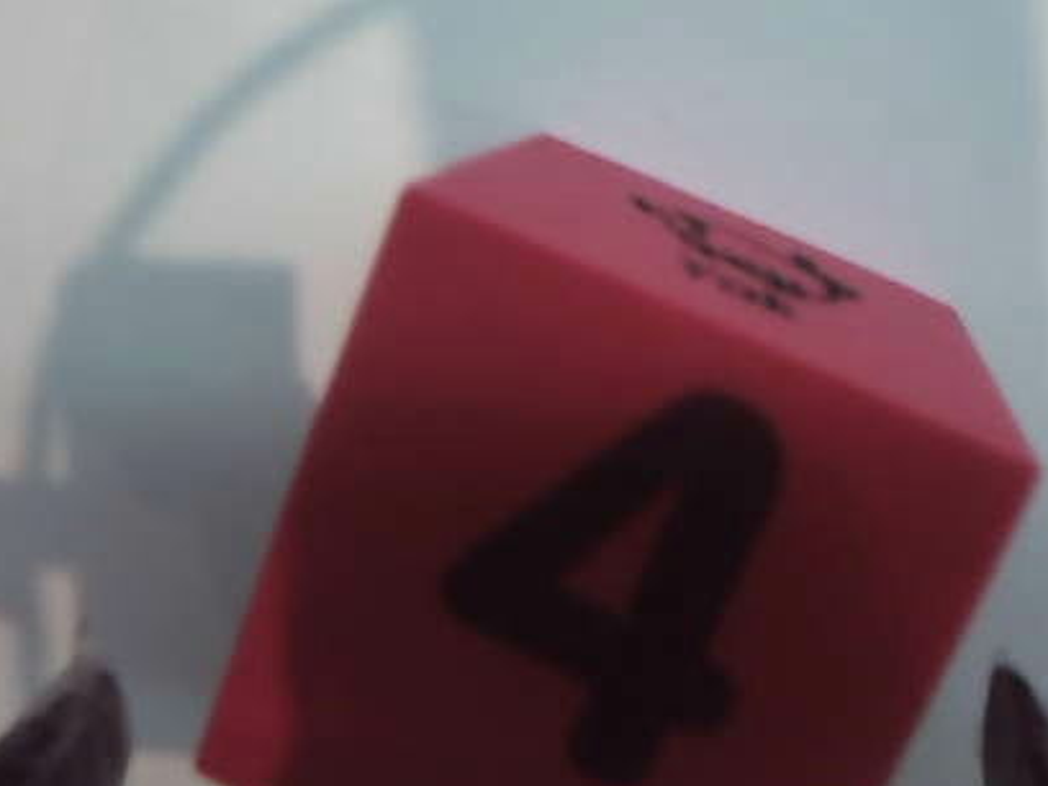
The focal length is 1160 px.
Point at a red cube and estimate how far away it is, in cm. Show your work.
Position in the image: (661, 489)
Opposite edges: (314, 433), (931, 688)
Size in pixels = sqrt((931 - 314)^2 + (688 - 433)^2) = 668 px
True size ≈ 5.0 cm
Distance = focal length * true size / size in pixels = 1160 * 5.0 / 668 = 8.7 cm
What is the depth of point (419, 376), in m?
0.088
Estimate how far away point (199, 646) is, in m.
0.150
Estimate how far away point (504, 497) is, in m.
0.088
